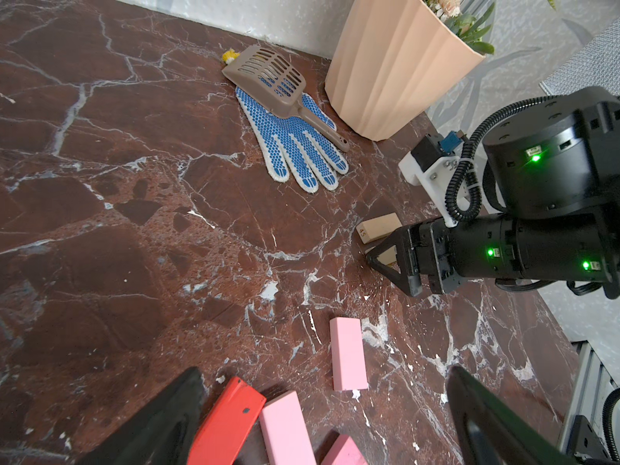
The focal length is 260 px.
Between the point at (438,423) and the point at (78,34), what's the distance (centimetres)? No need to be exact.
about 54 centimeters

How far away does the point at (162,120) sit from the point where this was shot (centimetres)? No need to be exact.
about 28 centimeters

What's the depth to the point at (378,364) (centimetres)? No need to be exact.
about 28 centimeters

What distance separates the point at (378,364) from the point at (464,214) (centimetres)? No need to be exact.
about 17 centimeters

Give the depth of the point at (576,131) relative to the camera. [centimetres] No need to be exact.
about 14 centimeters

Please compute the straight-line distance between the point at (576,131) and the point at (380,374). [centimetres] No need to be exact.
about 25 centimeters

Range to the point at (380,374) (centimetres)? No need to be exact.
about 27 centimeters

